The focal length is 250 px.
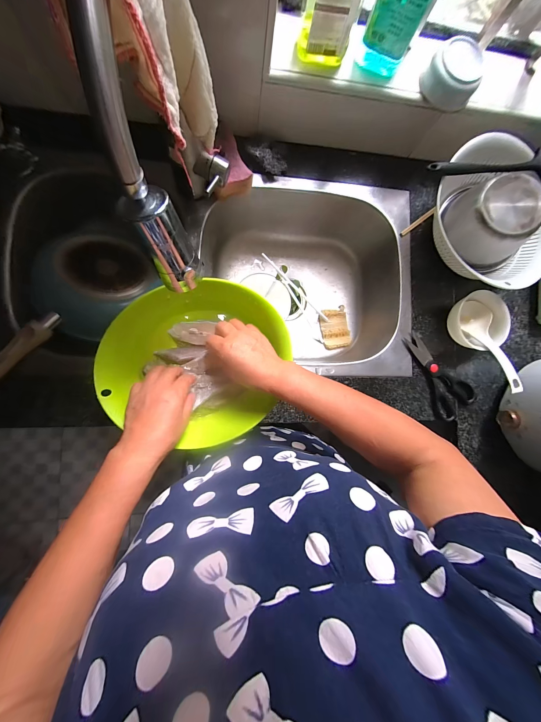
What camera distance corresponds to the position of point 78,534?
26.0 centimetres

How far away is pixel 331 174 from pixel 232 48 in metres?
0.259

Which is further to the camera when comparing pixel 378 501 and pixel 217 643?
pixel 378 501

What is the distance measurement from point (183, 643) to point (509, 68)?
0.954m

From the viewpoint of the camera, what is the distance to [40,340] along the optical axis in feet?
1.463

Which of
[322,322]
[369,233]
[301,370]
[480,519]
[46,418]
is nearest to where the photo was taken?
[480,519]

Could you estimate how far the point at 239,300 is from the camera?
0.409 m

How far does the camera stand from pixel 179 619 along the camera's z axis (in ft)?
0.586

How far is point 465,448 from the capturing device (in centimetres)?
54.8

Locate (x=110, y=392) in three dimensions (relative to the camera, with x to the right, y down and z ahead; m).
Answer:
(-0.234, 0.046, 0.371)

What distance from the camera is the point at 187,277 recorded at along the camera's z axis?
0.291 m

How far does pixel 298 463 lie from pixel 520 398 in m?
0.533

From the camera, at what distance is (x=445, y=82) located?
42.7cm

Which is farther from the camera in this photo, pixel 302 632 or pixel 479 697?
pixel 302 632

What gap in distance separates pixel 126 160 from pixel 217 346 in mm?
221

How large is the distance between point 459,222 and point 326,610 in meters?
0.667

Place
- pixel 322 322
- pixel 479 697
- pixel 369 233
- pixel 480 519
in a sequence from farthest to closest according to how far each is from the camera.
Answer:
pixel 322 322 > pixel 369 233 > pixel 480 519 > pixel 479 697

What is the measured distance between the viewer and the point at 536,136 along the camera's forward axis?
52.0 centimetres

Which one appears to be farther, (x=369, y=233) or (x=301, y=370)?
(x=369, y=233)

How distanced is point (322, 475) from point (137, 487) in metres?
0.214

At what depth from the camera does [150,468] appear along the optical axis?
307mm

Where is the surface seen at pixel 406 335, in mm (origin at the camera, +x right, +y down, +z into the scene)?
(291, -55, 545)

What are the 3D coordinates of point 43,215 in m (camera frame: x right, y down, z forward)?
(-0.441, -0.282, 0.496)
